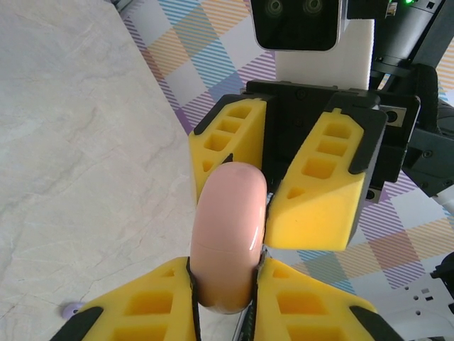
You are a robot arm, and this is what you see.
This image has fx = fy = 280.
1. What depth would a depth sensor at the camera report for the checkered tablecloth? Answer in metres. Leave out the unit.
0.687
